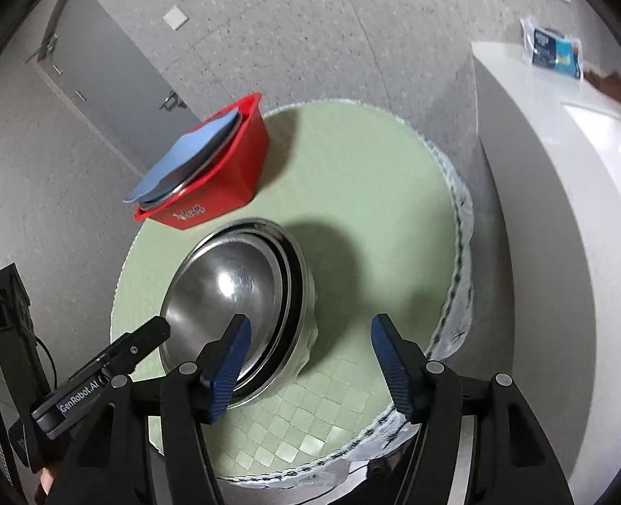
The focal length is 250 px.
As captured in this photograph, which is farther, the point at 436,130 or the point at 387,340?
the point at 436,130

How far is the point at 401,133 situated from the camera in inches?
10.23

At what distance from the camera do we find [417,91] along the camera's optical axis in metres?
0.668

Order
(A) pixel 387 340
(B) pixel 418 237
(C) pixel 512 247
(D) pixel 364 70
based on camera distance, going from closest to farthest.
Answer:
(A) pixel 387 340, (B) pixel 418 237, (C) pixel 512 247, (D) pixel 364 70

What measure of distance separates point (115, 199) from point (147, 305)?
160.3cm

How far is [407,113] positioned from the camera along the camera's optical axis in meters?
0.762

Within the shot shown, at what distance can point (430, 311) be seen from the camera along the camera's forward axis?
165 millimetres

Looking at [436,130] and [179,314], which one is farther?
[436,130]

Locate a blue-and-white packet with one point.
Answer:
[553, 49]

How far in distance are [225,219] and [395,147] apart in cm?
24.0

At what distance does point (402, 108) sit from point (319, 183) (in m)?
0.727

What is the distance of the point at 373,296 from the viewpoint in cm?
19.2

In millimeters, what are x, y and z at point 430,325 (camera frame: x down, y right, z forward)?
(53, 88, 160)

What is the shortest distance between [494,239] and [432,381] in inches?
47.62

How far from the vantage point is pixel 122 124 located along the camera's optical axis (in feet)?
3.620

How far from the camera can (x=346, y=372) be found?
173mm

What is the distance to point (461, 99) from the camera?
62.0 cm

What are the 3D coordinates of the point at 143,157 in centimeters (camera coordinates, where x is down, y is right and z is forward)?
(-69.3, -122.6, 141.2)
